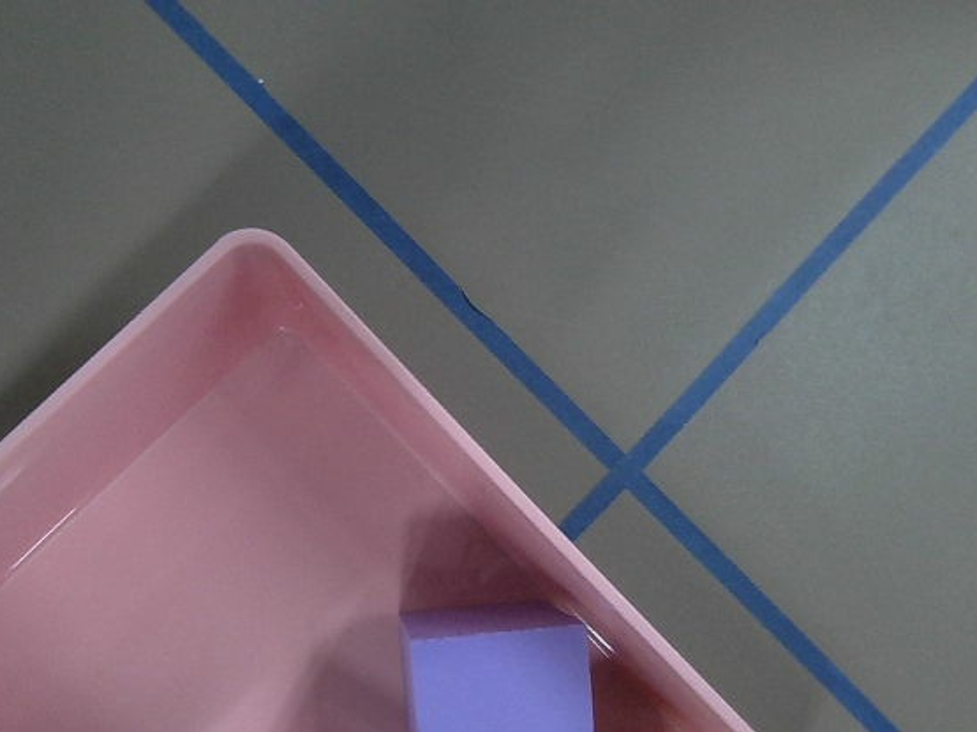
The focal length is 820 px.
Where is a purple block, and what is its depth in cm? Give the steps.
Pixel: (498, 674)
Edge pixels: (411, 717), (589, 700)
Span in pixels = sqrt((589 - 411)**2 + (717 - 700)**2) = 179 px
Real span ~ 6.3 cm
Distance = focal length * real span / span in pixels = 820 * 6.3 / 179 = 28.9 cm
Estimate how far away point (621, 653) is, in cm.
32.0
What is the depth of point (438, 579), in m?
0.337
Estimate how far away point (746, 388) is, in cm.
35.4
